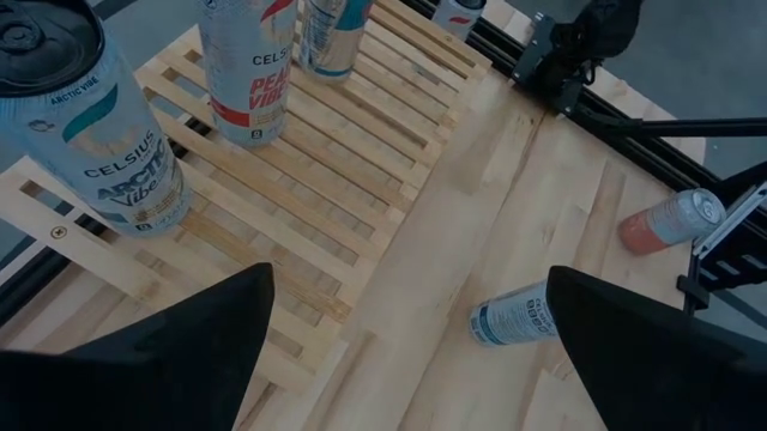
1. A tray lid slides in from the camera's right side. Which is hidden first: the lid at 52,31 or the silver can at 509,321?
the silver can
2. Would cropping away the left half of the photo leave the lid at 52,31 in it?
no
3. If a marble started at the silver can at 509,321 and rolled straight toward the left edge of the photo, would it cross the photo's centre line?
yes
